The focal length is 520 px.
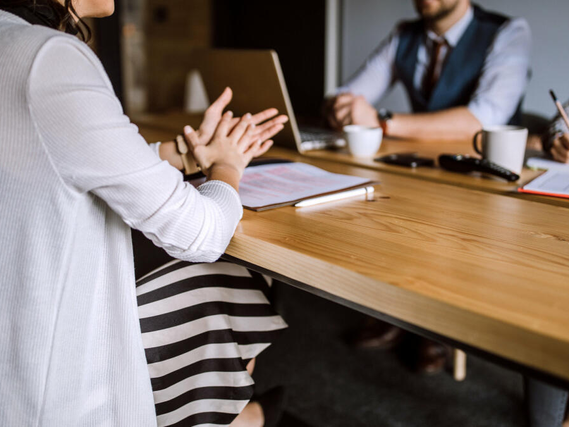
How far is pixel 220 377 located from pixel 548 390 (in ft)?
2.44

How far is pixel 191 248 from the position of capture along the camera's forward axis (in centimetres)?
72

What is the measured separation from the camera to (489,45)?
1.86m

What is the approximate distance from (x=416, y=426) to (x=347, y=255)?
933 millimetres

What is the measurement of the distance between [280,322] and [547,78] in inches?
90.7

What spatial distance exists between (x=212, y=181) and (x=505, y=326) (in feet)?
1.66

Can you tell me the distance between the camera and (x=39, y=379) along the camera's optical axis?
70cm

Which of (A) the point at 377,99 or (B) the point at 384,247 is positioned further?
(A) the point at 377,99

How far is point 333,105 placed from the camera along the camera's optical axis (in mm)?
1712

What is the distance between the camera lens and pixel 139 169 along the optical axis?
0.66 metres

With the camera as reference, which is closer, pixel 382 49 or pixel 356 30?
pixel 382 49

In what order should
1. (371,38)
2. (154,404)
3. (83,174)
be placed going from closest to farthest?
1. (83,174)
2. (154,404)
3. (371,38)

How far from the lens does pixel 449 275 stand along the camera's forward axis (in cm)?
60

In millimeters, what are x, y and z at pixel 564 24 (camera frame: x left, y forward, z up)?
(-1390, 2513, 939)

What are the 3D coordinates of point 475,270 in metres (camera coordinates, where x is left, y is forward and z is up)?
(-0.23, 0.61, -0.07)

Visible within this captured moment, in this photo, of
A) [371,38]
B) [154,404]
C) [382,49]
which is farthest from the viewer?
[371,38]

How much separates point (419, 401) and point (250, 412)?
1.87 ft

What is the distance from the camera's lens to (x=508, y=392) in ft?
4.98

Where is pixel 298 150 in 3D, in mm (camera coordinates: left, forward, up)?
(-37, 1395, 169)

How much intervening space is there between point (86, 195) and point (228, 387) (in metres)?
0.45

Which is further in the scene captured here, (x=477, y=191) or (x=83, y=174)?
(x=477, y=191)

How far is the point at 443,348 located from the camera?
169cm

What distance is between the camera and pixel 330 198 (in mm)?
927
